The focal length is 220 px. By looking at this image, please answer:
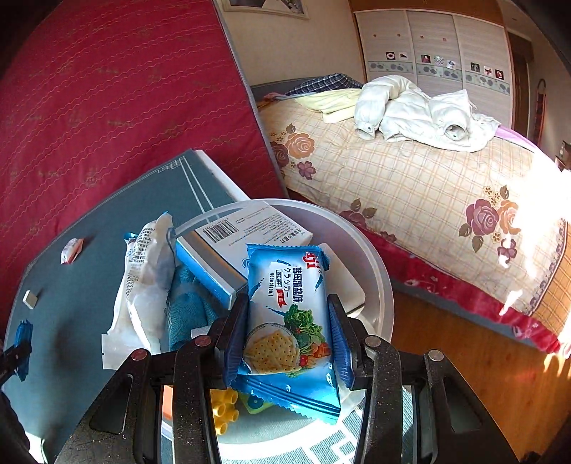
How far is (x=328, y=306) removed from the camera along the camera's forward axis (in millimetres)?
113

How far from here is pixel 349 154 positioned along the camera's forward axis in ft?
2.65

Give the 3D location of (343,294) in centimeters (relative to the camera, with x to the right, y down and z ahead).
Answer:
(3.9, 3.5, 14.2)

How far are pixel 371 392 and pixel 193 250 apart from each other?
5.33 inches

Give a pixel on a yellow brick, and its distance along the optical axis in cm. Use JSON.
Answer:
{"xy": [223, 410], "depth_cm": 9.4}

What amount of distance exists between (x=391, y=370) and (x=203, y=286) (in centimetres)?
13.6

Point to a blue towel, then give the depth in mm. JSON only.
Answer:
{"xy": [189, 307], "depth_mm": 136}

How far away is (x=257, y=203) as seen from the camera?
0.19m

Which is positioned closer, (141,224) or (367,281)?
(367,281)

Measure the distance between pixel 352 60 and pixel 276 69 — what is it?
1548 millimetres

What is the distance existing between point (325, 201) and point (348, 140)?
0.28 m

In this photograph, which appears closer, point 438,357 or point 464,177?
point 438,357

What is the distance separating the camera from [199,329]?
12.6 centimetres

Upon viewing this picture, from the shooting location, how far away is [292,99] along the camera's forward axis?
3.220ft

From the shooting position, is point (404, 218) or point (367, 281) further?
point (404, 218)

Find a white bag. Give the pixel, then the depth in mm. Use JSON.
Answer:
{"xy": [142, 278], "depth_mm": 137}

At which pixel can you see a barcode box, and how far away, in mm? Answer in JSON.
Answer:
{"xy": [246, 232], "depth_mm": 169}

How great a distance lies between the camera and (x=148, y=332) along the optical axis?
114 mm

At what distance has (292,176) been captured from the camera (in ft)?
3.03

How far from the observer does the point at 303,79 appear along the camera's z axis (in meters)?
1.62

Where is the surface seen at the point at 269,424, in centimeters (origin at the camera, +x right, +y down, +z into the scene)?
(-1.0, 11.5, 10.3)
